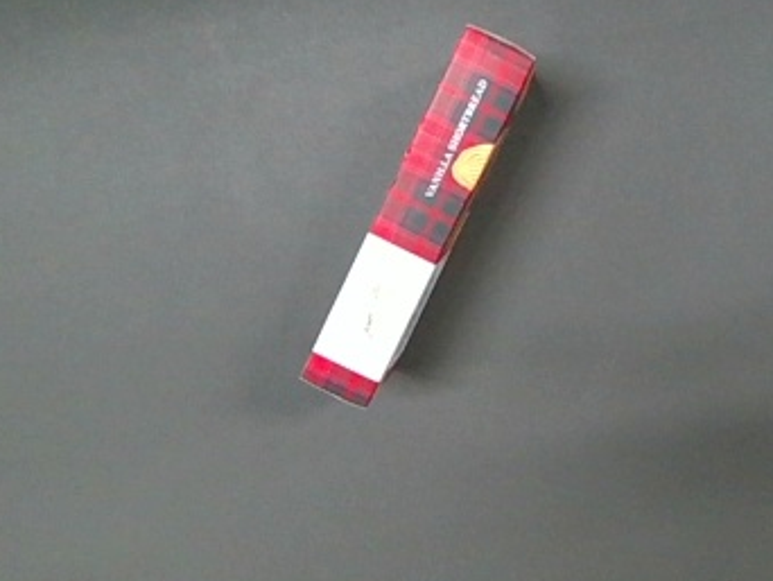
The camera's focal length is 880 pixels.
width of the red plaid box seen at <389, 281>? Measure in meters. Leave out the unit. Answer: 0.04
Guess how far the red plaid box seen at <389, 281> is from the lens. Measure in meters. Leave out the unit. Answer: 0.48
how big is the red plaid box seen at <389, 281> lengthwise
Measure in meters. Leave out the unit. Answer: 0.22
